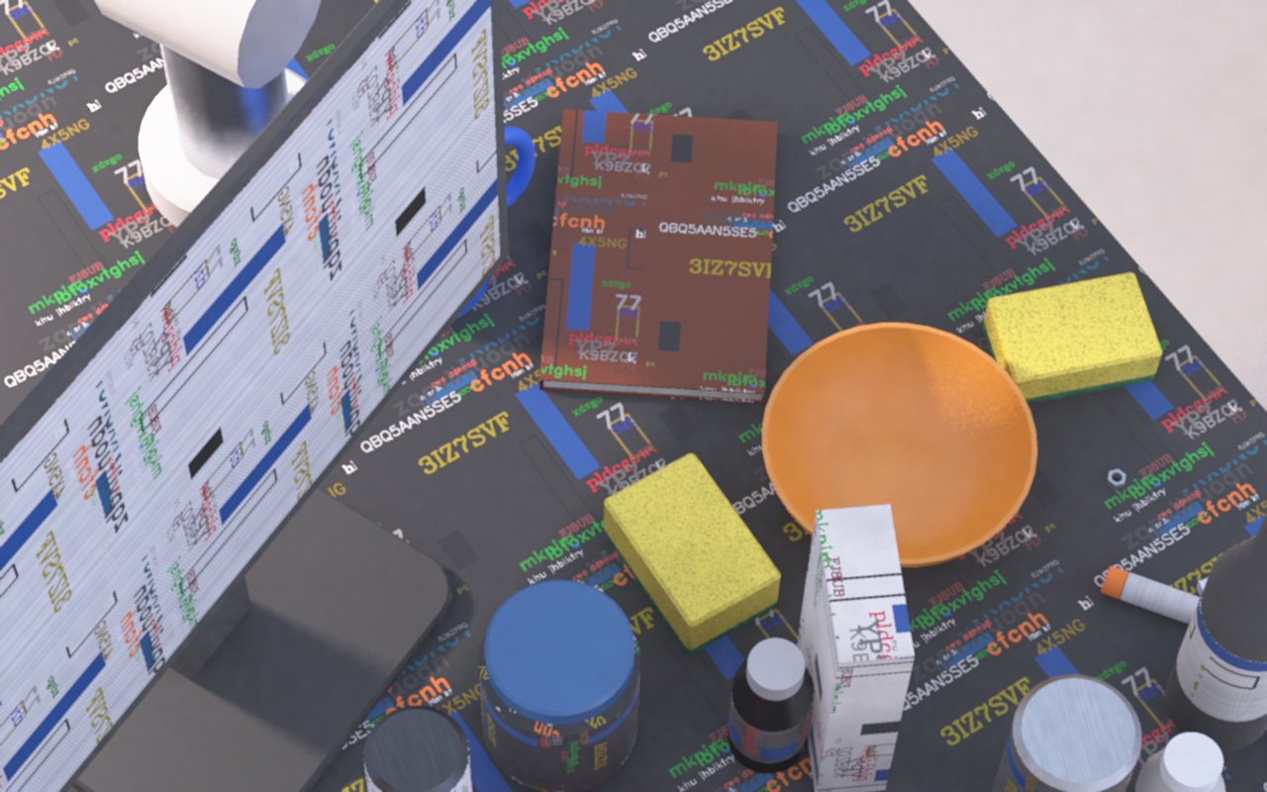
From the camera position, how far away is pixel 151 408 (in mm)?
1490

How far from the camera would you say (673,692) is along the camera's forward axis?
1.763m

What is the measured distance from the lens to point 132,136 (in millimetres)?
1941

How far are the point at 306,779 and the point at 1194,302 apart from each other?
143.5 centimetres

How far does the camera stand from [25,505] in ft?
4.672

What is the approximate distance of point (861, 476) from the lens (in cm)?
182.7

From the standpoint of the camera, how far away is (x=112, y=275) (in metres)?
1.891

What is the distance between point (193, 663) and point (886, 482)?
0.407m

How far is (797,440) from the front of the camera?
1.823m

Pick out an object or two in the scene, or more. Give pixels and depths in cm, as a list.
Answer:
- sponge [691,553]: 176.2 cm
- jar [559,686]: 164.9 cm

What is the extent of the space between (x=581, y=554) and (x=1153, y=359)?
35.1 cm

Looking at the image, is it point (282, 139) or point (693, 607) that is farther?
point (693, 607)

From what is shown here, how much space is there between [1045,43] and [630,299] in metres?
1.309

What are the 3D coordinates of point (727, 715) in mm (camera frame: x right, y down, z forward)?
(52, 176, 1757)

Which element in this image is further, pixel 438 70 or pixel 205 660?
pixel 205 660

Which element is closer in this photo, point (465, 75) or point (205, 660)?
point (465, 75)

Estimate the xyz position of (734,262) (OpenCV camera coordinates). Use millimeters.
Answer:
(60, -79, 1888)

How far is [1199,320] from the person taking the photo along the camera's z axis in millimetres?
2933
